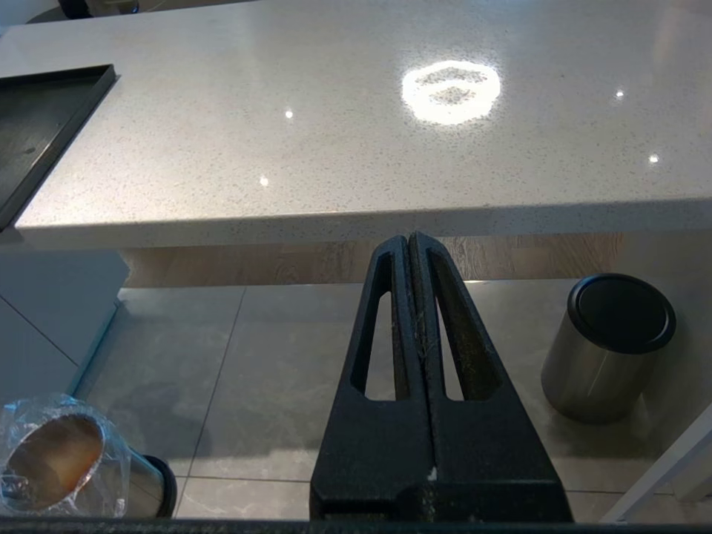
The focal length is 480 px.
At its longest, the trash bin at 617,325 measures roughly 35.1 cm.
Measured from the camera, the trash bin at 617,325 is 93.7 cm away.
